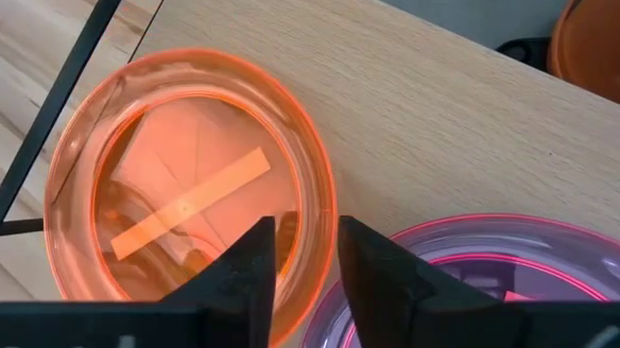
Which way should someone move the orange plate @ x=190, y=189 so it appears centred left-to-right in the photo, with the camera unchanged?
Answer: right
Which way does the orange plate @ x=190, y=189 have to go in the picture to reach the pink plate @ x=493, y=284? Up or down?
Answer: down
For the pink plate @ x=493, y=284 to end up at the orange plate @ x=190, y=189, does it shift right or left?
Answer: left
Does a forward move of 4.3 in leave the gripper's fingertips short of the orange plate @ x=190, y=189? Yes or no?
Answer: no
